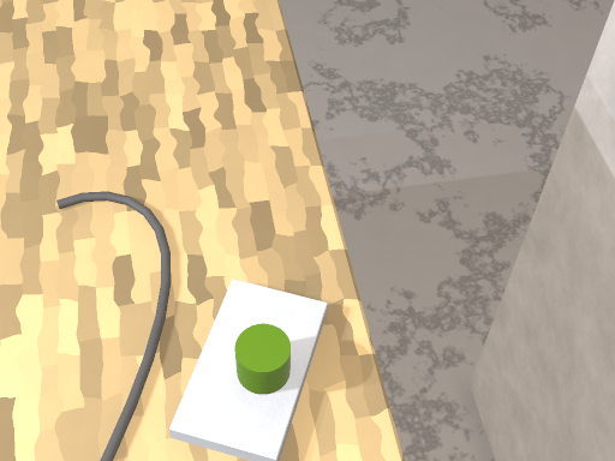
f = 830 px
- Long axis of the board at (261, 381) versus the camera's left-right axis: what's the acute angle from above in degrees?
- 74°
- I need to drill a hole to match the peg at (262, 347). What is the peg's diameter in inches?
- 1.0 in
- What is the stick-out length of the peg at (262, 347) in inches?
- 0.9 in
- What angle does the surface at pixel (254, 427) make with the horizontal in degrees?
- 0°
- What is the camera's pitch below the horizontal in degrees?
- 52°
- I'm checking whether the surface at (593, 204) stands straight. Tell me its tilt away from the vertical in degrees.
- 0°
